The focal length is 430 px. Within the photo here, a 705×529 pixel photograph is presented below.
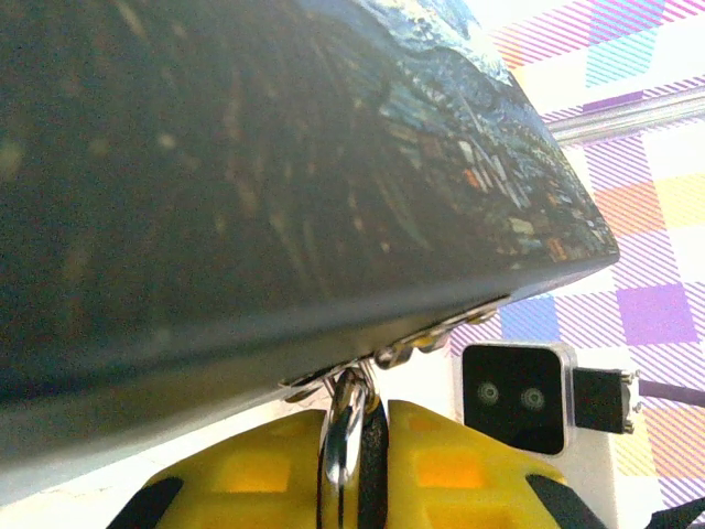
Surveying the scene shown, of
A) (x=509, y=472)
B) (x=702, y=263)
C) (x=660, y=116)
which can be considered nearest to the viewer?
(x=509, y=472)

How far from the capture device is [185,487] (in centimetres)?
6.0

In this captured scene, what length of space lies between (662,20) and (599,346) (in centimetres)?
46.2

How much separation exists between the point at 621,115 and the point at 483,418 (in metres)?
0.756

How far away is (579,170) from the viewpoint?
754mm

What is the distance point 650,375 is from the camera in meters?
0.615

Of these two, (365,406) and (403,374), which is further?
(403,374)

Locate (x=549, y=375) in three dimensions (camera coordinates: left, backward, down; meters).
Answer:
(-0.079, -0.167, 0.043)

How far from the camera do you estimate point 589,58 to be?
63.9cm

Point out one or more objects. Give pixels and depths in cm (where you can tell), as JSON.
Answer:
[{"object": "hasp", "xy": [424, 336]}, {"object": "padlock", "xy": [344, 424], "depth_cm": 7.0}]

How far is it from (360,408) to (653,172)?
823 mm

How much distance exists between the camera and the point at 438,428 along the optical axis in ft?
0.253

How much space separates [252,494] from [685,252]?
790 mm

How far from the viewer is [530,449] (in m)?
0.168

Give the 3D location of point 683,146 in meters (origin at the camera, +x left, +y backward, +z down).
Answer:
(-0.549, -0.696, -0.195)

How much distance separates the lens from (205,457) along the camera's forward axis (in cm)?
6.8

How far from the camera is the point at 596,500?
0.515ft

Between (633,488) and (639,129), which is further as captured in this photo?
(639,129)
